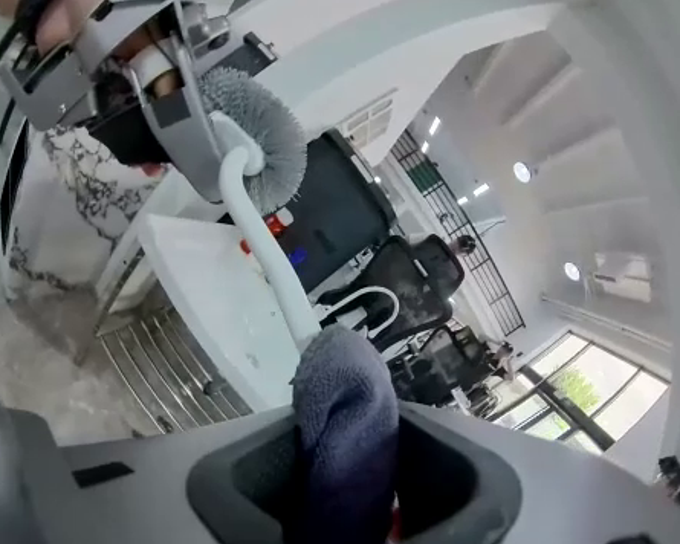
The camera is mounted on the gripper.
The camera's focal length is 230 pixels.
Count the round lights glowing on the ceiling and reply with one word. Two
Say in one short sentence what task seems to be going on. A cleaning brush seems to be being picked up or moved in a room with a white basin.
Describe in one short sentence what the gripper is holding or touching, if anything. The gripper seems to be touching a white-handled brush with round grey bristles.
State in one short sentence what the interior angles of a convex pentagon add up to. The interior angles of a convex pentagon add up to 540 degrees.
Which is nearer to us in this shot, the point at x=526, y=139 or the toilet brush at x=255, y=240? the toilet brush at x=255, y=240
